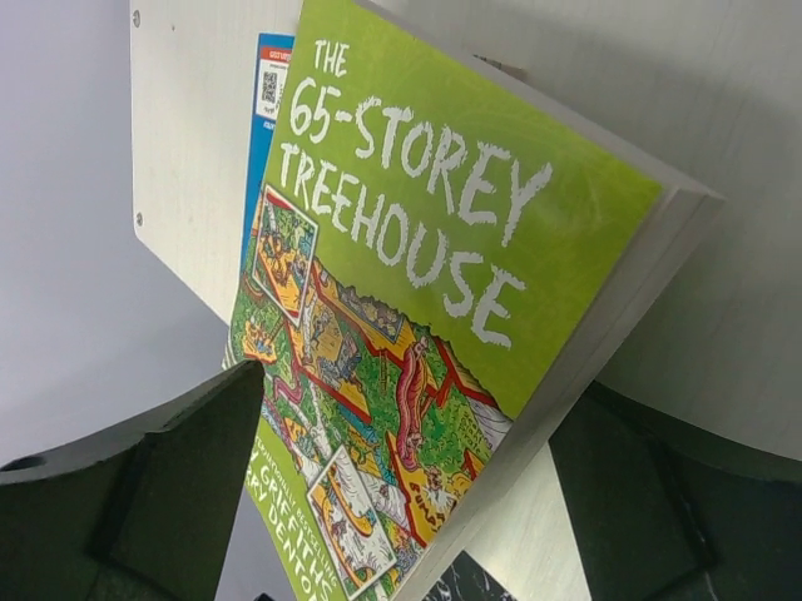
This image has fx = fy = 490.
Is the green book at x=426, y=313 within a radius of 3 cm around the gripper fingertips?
No
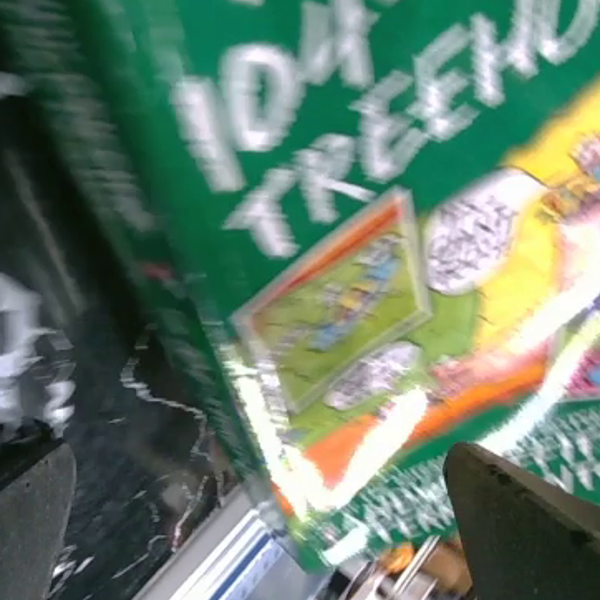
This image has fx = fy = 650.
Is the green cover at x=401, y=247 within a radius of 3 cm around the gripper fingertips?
No
